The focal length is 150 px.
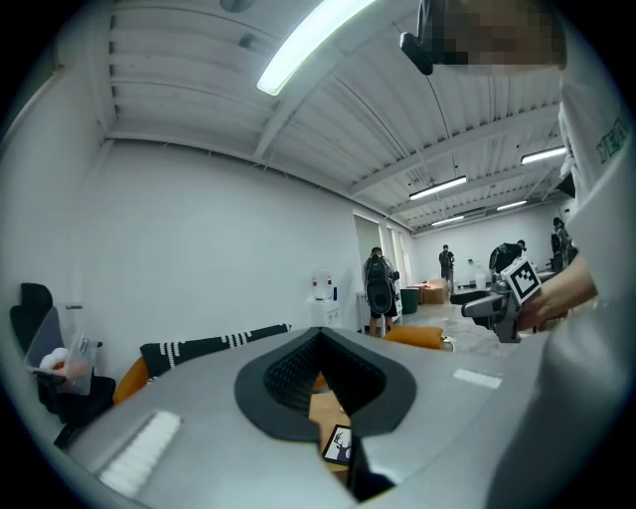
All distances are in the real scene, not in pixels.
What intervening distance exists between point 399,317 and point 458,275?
3.211 meters

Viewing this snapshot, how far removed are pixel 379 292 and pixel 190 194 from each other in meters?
2.585

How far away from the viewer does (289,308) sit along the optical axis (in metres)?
1.774

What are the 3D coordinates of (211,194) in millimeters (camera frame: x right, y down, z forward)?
(-1189, -655, 1388)

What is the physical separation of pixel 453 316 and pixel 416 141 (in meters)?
3.386

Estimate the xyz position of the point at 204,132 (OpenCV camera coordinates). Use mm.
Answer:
(-1324, -1399, 1193)

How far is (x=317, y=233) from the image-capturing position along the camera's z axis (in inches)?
91.29

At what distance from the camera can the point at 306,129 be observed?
151.0 cm

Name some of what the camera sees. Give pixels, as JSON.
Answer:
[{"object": "table", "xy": [323, 408]}]

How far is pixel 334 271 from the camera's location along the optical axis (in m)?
2.405

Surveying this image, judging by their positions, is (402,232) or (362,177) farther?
(402,232)

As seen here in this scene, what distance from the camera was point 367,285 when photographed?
207.7 cm

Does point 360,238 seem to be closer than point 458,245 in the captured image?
Yes

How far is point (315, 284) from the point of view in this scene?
77.60 inches

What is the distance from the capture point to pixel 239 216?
1.580 meters

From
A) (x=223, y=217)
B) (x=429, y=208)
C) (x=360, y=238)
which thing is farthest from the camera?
(x=429, y=208)

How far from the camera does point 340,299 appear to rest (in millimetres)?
2381

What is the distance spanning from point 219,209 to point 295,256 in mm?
1090
